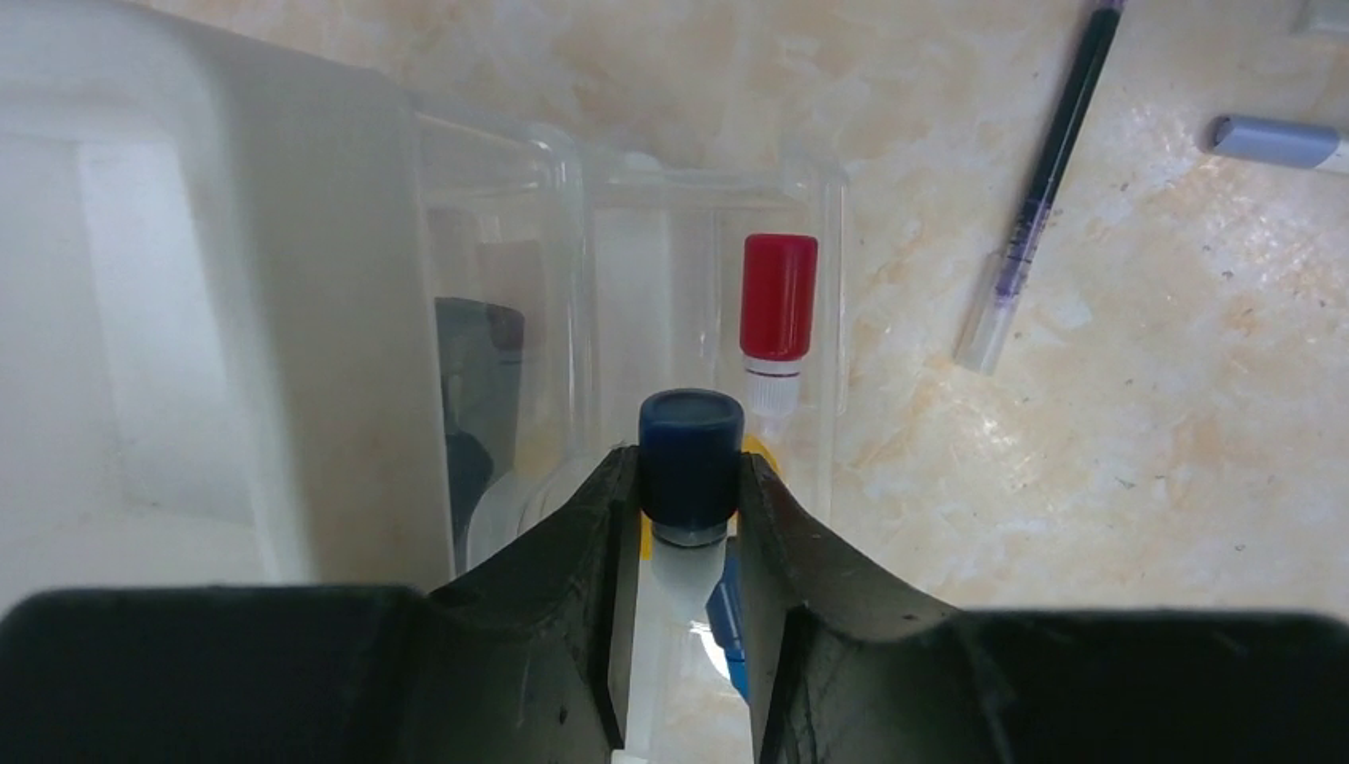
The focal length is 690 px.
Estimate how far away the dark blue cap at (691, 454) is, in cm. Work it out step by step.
True size ≈ 3.3 cm
Opposite edges: (691, 389), (691, 548)
Size in the image = 548 − 389 = 159 px
Depth = focal length × true size / size in the image = 690 × 3.3 / 159 = 14.3 cm
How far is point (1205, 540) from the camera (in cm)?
26.1
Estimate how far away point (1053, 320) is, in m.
0.259
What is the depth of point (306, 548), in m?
0.081
